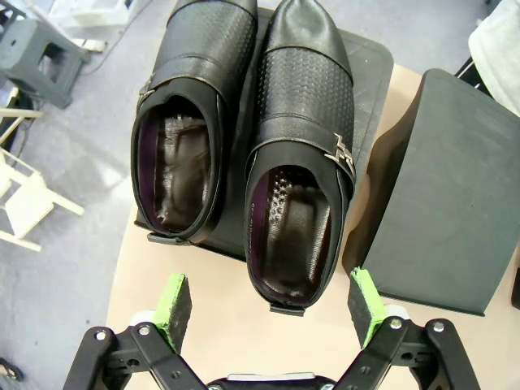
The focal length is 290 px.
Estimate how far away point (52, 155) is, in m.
1.160
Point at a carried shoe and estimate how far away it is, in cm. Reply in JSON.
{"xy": [288, 144], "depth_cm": 17.6}
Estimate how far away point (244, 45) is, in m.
0.214
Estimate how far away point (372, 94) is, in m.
0.252
